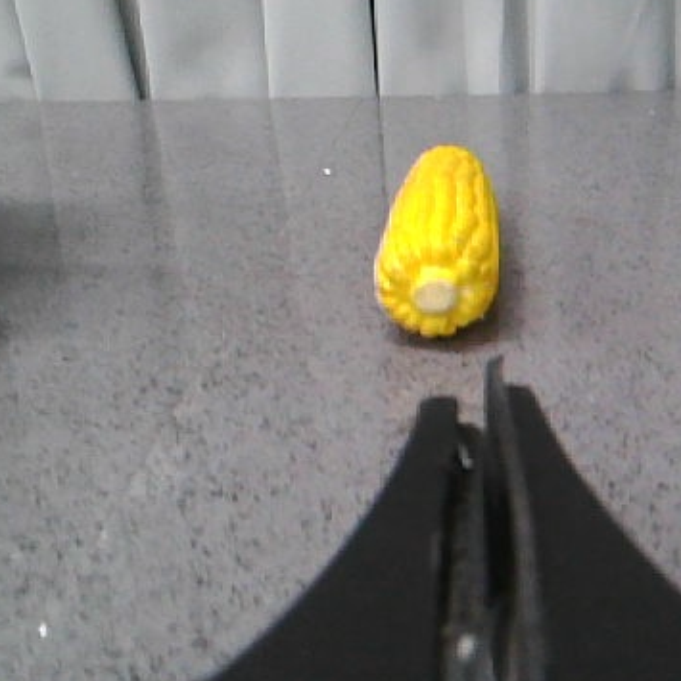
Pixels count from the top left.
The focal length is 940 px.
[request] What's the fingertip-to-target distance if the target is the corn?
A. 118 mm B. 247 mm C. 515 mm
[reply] B
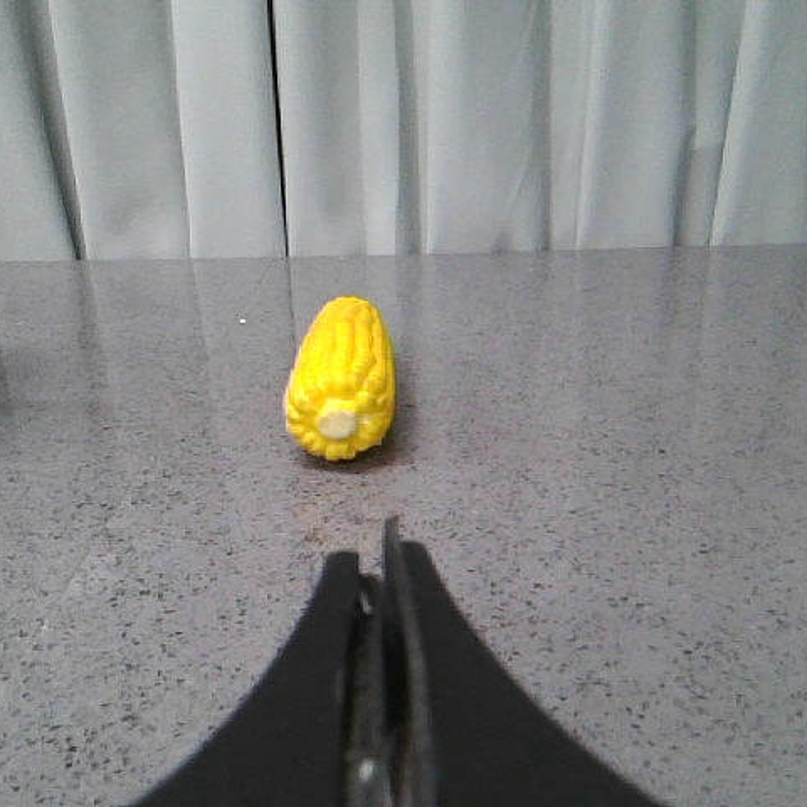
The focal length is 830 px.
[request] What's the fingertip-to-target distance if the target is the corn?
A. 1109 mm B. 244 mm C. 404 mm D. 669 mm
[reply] B
